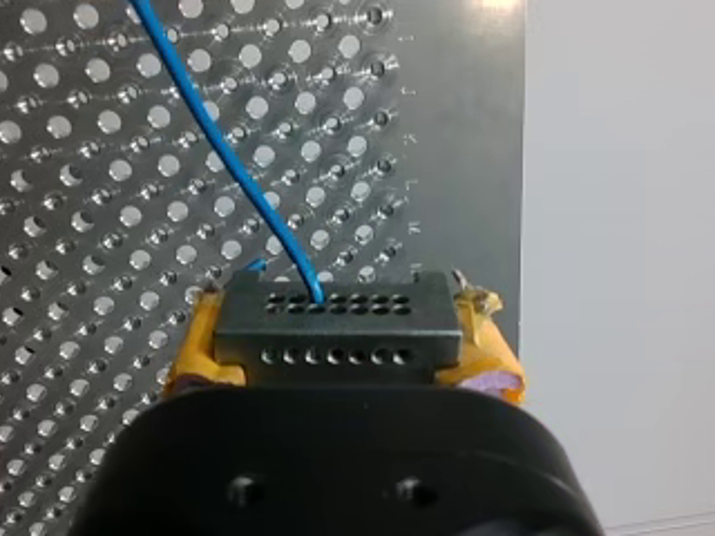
The surface at <121, 369> is how far from the camera? Answer in a sentence. Answer: From the lens, the surface at <121, 369> is about 31 centimeters away.
What is the depth value of the surface at <23, 41>? Answer in a sentence. Answer: The distance between the lens and the surface at <23, 41> is 26 centimeters.
how far the surface at <18, 340> from the surface at <121, 369>
Answer in a sentence. Answer: The straight-line distance between the surface at <18, 340> and the surface at <121, 369> is 5 centimeters.
